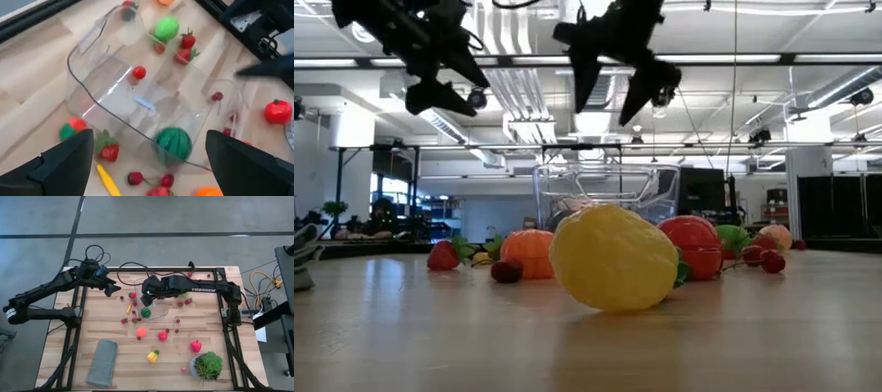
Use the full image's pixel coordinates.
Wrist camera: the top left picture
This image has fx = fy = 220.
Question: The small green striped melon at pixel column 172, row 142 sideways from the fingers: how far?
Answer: right: 55mm

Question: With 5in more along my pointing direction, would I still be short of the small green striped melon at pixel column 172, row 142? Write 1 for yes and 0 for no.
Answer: 1

